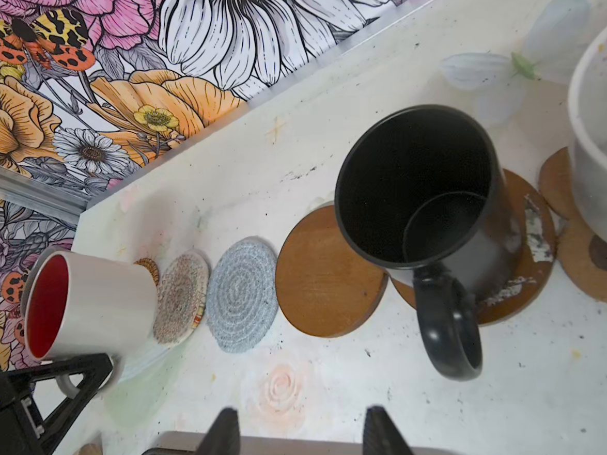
(1) In this picture, how far from the camera is the spot at <263, 1>?
a: 38.2 cm
b: 67.1 cm
Solution: a: 38.2 cm
(2) In this picture, how far from the camera is the cream crochet coaster at <182, 298>?
a: 353.3 cm
b: 41.1 cm
c: 172.4 cm
d: 84.2 cm
Solution: b: 41.1 cm
(3) In this picture, how far from the camera is the spot at <158, 71>?
a: 46.1 cm
b: 85.7 cm
Solution: a: 46.1 cm
(4) In this picture, how far from the camera is the spot at <506, 351>?
a: 33.0 cm
b: 21.5 cm
Solution: b: 21.5 cm
(5) In this picture, how far from the camera is the spot at <148, 62>?
a: 212.3 cm
b: 97.8 cm
c: 45.0 cm
d: 20.7 cm
Solution: c: 45.0 cm
(6) In this picture, how far from the camera is the spot at <170, 425>?
a: 71.0 cm
b: 138.2 cm
c: 36.5 cm
d: 18.8 cm
Solution: c: 36.5 cm
(7) Please tell me the depth of the spot at <79, 425> as seen from the camera.
a: 93.2 cm
b: 11.8 cm
c: 46.7 cm
d: 23.5 cm
Solution: c: 46.7 cm
(8) How far apart are the cream crochet coaster at <182, 298> and the spot at <506, 351> in real space, point to point?
a: 33.3 cm
b: 62.7 cm
Solution: a: 33.3 cm
